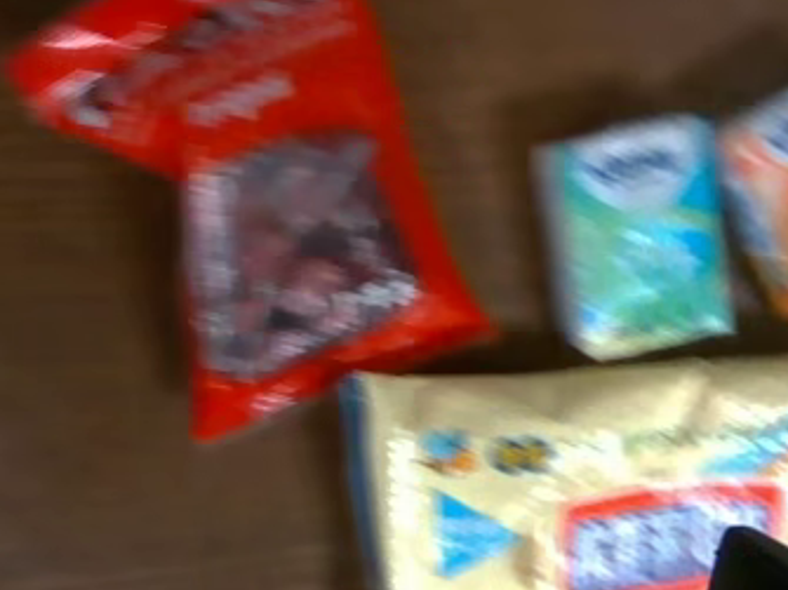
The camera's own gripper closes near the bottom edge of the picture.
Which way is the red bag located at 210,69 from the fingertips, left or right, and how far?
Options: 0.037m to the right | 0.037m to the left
0.037m to the left
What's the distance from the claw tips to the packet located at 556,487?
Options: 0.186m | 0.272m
0.186m
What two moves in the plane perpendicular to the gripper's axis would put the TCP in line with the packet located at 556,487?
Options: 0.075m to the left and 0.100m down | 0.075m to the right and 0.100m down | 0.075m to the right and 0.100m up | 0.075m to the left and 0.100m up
0.075m to the right and 0.100m down
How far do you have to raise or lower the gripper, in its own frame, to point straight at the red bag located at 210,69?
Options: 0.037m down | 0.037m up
0.037m up
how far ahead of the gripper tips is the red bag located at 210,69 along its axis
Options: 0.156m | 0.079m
0.156m
